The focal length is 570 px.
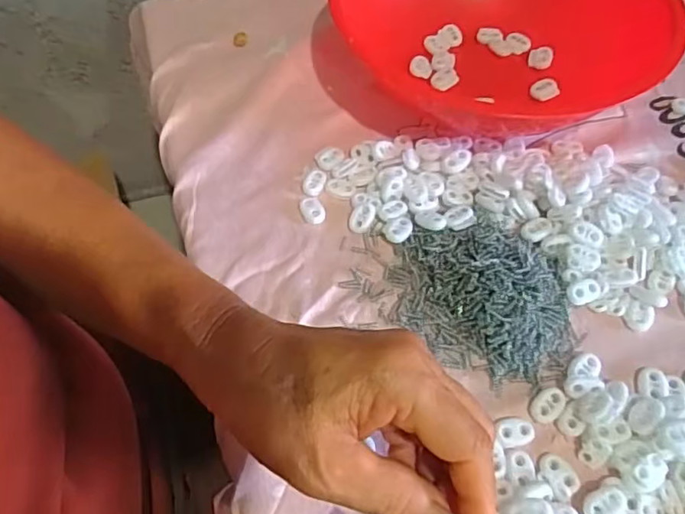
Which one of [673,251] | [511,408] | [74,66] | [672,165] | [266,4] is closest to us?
[511,408]

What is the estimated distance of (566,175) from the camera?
0.397 meters

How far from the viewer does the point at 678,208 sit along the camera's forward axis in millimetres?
386

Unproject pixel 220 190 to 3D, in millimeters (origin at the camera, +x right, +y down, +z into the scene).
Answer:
(-88, -48, 411)

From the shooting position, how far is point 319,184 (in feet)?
1.335

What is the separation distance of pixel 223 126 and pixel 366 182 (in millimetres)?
125

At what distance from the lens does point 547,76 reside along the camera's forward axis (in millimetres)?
469

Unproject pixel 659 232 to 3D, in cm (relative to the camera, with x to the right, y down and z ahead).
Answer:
(20.9, -1.6, 37.6)

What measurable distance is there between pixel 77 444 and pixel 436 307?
0.213m

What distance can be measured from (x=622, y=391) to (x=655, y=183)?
16.5 cm

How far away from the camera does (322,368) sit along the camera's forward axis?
0.736 ft

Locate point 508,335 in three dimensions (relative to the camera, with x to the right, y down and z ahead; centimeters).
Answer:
(9.9, 4.7, 34.0)

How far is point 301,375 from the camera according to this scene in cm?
22.5

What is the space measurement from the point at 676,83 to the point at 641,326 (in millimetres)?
238

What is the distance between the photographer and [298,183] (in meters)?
0.415

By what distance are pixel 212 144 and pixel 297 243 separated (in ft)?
0.364

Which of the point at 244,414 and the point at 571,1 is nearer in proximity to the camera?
the point at 244,414

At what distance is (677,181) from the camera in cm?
40.8

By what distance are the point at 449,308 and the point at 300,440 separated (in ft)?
0.538

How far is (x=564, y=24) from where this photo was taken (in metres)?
0.468

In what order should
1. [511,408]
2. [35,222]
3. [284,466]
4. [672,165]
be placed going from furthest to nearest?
1. [672,165]
2. [511,408]
3. [35,222]
4. [284,466]

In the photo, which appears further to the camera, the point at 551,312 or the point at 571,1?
the point at 571,1

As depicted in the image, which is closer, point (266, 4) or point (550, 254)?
point (550, 254)
